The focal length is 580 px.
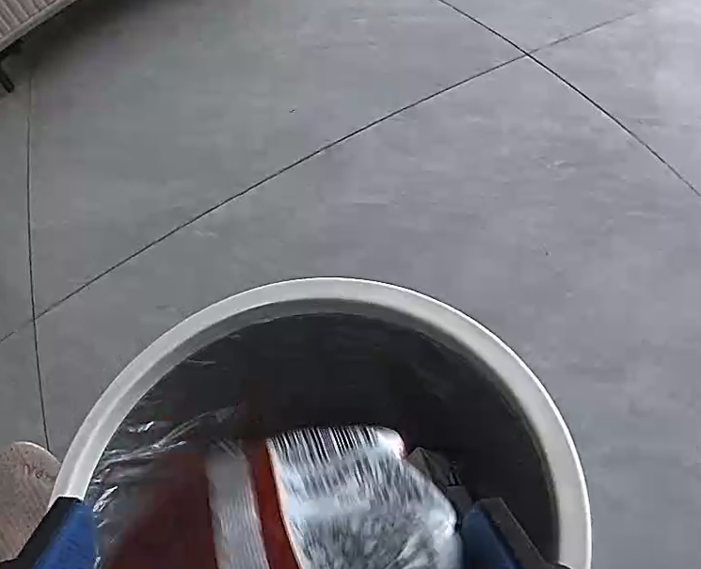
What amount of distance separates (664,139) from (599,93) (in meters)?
0.115

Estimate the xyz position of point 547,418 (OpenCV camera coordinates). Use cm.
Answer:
(8.2, 5.3, 22.4)

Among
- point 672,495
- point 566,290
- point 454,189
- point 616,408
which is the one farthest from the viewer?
point 454,189

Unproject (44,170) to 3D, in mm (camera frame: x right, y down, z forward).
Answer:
(-547, -222, 937)

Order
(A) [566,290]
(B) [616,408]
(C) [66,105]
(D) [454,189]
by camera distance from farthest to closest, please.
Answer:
(C) [66,105] > (D) [454,189] > (A) [566,290] > (B) [616,408]

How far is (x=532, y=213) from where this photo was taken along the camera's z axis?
0.620m

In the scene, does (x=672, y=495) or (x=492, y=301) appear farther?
(x=492, y=301)

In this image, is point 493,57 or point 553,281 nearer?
point 553,281

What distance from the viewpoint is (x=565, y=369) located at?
50.9 cm

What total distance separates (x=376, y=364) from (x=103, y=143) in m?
0.813

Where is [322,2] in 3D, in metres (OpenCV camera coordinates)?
(-0.040, -0.541, 1.012)

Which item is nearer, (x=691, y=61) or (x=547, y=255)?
(x=547, y=255)

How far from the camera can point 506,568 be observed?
0.093 metres

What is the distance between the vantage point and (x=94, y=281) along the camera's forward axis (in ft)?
2.388

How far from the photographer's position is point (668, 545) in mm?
397

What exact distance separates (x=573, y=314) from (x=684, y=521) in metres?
0.224

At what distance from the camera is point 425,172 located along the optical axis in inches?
27.14

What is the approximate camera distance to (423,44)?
0.852 meters

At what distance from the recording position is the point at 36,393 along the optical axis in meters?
0.642

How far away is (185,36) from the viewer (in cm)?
107.7

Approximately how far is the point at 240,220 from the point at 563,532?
592 millimetres

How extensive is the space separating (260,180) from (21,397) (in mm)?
425

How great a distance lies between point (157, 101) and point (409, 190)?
535 millimetres
